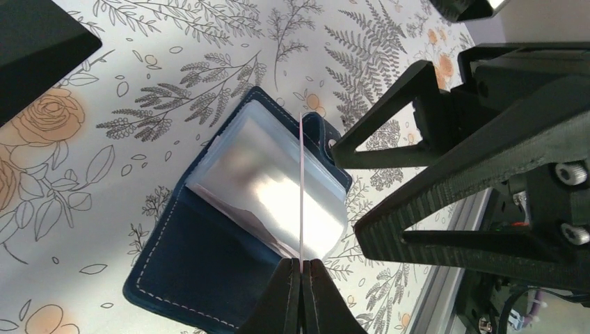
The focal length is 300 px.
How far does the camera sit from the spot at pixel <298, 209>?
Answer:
about 7.2 in
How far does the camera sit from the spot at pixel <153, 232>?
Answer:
about 5.9 in
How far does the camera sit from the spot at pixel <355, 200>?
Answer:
about 9.4 in
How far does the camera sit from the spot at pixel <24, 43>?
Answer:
about 5.3 in
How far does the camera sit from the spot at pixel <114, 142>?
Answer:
about 5.8 in
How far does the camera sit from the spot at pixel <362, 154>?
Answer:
about 7.3 in
